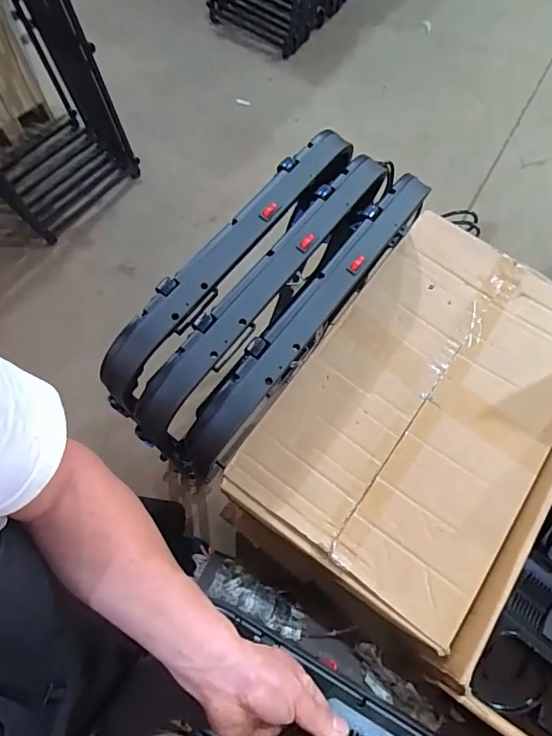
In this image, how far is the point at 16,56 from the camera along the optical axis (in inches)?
74.17

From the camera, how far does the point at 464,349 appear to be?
67.3cm

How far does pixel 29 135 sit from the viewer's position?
211.4 cm

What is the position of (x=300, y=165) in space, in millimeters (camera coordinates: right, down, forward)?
(33, -271, 609)

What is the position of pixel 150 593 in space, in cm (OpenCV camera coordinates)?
(-11.9, 21.5, 43.2)

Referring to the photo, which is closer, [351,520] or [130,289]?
[351,520]

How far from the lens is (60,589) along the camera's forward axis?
0.459 m

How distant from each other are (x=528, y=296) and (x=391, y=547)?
43.0 centimetres

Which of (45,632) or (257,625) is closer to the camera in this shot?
(45,632)

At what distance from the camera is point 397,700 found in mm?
543

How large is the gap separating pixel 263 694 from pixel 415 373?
1.434 feet

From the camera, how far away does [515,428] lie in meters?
0.617

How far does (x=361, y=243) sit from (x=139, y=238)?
5.182ft

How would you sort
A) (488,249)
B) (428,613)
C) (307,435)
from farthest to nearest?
1. (488,249)
2. (307,435)
3. (428,613)

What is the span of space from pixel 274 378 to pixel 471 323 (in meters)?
0.362

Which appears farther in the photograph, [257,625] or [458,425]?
[458,425]

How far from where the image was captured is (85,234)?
6.048 ft

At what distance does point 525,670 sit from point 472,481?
298 mm

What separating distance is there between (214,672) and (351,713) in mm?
184

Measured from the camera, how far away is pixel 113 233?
191.4 centimetres

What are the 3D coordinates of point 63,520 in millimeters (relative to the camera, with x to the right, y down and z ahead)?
(-201, 144, 429)

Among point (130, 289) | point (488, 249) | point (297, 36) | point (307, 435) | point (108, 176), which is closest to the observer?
point (307, 435)

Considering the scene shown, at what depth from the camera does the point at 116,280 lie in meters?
1.829
